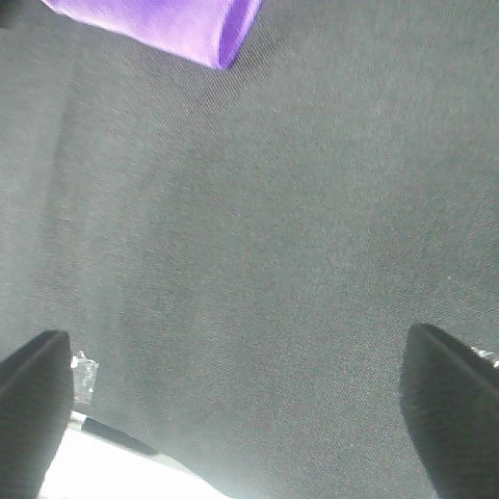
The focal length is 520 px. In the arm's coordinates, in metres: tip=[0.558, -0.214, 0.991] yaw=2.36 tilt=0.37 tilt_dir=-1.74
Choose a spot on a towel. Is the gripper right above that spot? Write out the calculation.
Towel: pixel (173, 23)
Where the gripper would land: (301, 255)
Error right in the picture ~ -0.083 m
Error up in the picture ~ 0.149 m
Picture right, in the arm's axes = (cos(yaw), sin(yaw)) = (cos(2.36), sin(2.36)) = (-0.710, 0.704)
Picture up, in the arm's axes = (-sin(yaw), cos(yaw)) = (-0.704, -0.710)
Move = error right * picture right + error up * picture up = -0.083 * (-0.710, 0.704) + 0.149 * (-0.704, -0.710) = (-0.046, -0.164) m
Target = tip + move = (0.558, -0.214) + (-0.046, -0.164) = (0.512, -0.378) m
Distance to move = sqrt((-0.046)**2 + (-0.164)**2) = 0.170 m
Lined up (within 0.02 m)? 0.170 >= 0.02, so no
